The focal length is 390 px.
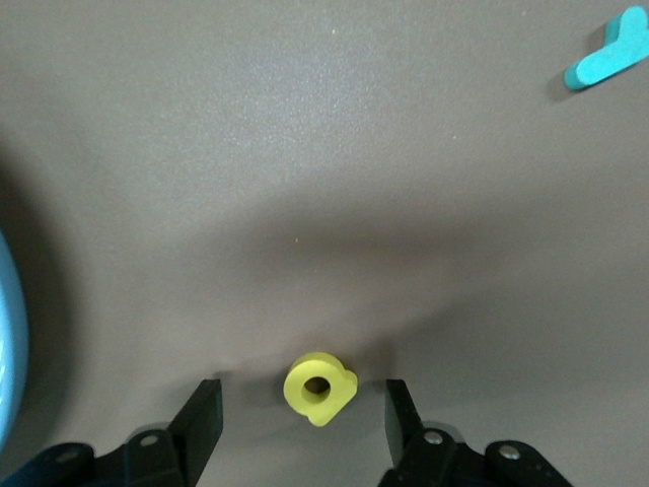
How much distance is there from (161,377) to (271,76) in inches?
4.84

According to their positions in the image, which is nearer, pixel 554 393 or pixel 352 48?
pixel 352 48

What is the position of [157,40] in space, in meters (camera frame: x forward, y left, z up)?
(0.135, 0.059, 0.072)

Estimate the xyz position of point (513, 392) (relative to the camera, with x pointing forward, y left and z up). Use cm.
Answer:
(15.5, -7.4, -5.7)

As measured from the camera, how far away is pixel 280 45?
13.5 cm

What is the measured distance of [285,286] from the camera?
0.491ft

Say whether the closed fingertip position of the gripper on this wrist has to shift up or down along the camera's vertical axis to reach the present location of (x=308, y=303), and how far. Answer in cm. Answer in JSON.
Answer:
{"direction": "up", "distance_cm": 4.1}

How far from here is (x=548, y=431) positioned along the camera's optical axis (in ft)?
0.517

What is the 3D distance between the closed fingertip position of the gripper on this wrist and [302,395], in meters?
0.014

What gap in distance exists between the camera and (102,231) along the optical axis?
0.482ft

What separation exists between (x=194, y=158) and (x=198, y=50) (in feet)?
0.122

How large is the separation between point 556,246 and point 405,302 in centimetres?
6.0

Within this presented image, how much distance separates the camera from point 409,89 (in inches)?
5.37

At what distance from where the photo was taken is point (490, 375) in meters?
0.154

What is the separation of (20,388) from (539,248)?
0.190 meters

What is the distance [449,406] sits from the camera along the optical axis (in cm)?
15.7

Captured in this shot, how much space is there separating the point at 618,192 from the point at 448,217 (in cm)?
6.1

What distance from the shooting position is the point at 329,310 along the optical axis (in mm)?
151

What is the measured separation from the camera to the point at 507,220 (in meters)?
0.144

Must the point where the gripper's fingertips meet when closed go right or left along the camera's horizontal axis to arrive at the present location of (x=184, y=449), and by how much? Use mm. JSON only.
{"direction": "left", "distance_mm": 33}

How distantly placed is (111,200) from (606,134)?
0.181 metres

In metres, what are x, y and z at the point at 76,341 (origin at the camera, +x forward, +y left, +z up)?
(0.154, 0.099, -0.037)

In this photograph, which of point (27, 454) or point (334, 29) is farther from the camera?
point (27, 454)

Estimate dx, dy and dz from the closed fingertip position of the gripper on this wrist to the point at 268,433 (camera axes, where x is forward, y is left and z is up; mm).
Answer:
(-4, 14, -14)

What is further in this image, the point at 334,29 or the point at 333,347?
the point at 333,347
